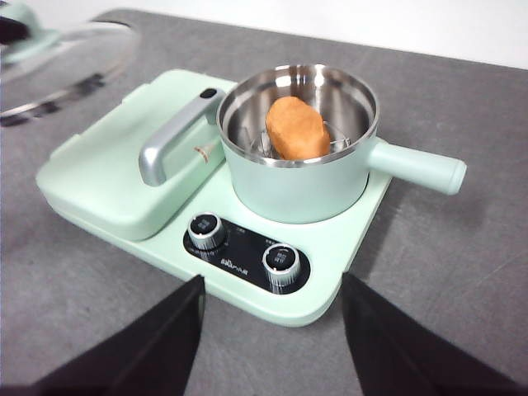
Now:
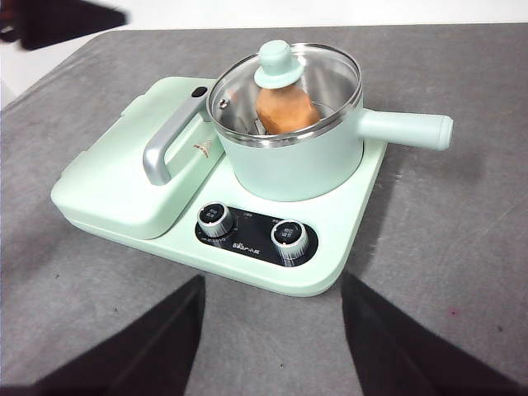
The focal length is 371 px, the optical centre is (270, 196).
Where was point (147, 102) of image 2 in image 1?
[151, 93]
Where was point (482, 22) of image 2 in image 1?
[500, 64]
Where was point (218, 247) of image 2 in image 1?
[205, 261]
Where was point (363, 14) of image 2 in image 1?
[383, 36]
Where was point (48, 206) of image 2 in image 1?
[31, 185]
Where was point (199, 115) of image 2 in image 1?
[204, 117]
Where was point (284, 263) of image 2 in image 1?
[271, 289]
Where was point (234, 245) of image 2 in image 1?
[222, 261]
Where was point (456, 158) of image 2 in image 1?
[458, 201]
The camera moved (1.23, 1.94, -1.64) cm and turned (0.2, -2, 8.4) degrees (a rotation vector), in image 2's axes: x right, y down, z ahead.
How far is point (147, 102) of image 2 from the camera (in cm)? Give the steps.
Match in image 1: (151, 93)
Lens distortion: small
With the camera's turn undone = (151, 93) rotated by (-0.2, 2, -8.4) degrees = (152, 113)
Shift in y = 113 − 102 = 11 px
Pixels from centre = 113 − 196 = -83 px
Depth = (focal length × move down − pixels from centre × move ahead) / shift = (371 × 1.94 − (-83) × (-1.64)) / 11 = (719.74 − 136.12) / 11 = 583.62 / 11 = 53.1 cm
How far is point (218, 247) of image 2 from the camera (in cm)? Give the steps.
Match in image 1: (205, 261)
Lens distortion: small
With the camera's turn undone = (205, 261) rotated by (-0.2, 2, -8.4) degrees = (228, 270)
Shift in y = 270 − 247 = 23 px
Pixels from centre = 270 − 196 = 74 px
Depth = (focal length × move down − pixels from centre × move ahead) / shift = (371 × 1.94 − 74 × (-1.64)) / 23 = (719.74 − (-121.36)) / 23 = 841.1 / 23 = 36.6 cm
